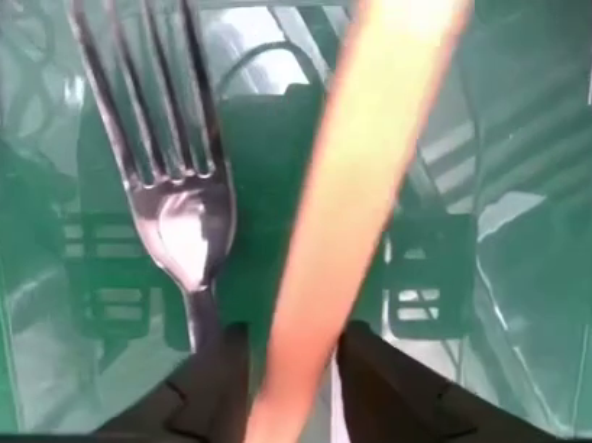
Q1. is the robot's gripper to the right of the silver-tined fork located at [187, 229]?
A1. yes

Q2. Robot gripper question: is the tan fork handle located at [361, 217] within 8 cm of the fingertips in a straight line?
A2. yes

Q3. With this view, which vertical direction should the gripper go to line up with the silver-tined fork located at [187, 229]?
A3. up

